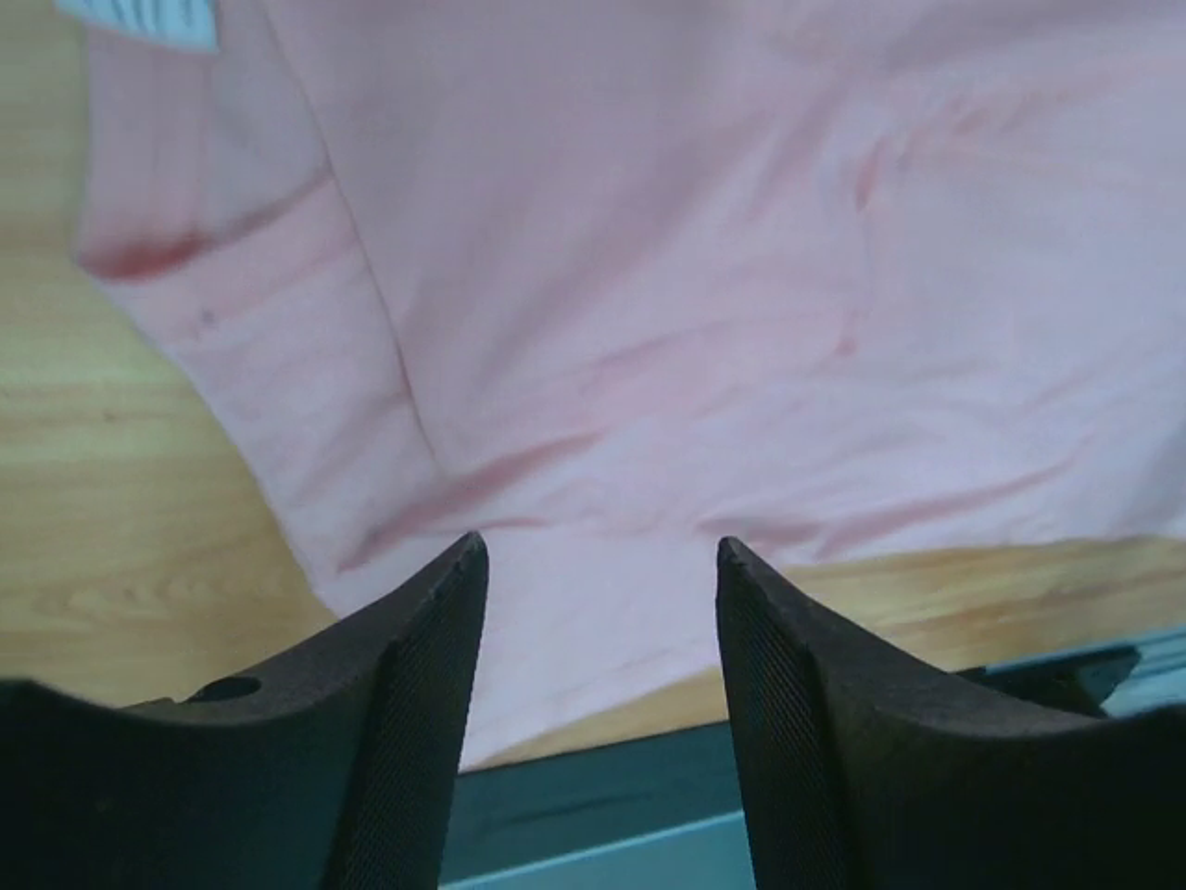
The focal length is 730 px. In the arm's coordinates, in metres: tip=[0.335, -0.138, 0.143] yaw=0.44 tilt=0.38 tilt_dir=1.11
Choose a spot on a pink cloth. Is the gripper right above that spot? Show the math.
Pink cloth: at (612, 286)
Going straight down, the gripper lands at: (486, 290)
Offset right in the image ≈ 0.047 m
Offset up in the image ≈ -0.004 m
Image right, in the arm's axes = (cos(yaw), sin(yaw)) = (cos(0.44), sin(0.44)) = (0.905, 0.426)
Image up, in the arm's axes = (-sin(yaw), cos(yaw)) = (-0.426, 0.905)
Move = offset right × image right + offset up × image up = 0.047 × (0.905, 0.426) + (-0.004) × (-0.426, 0.905) = (0.044, 0.016) m
Goal = tip + move = (0.335, -0.138) + (0.044, 0.016) = (0.379, -0.122) m
Distance to move = √(0.044² + 0.016²) = 0.047 m
Lined up (within 0.02 m)? 0.047 ≥ 0.02, so no
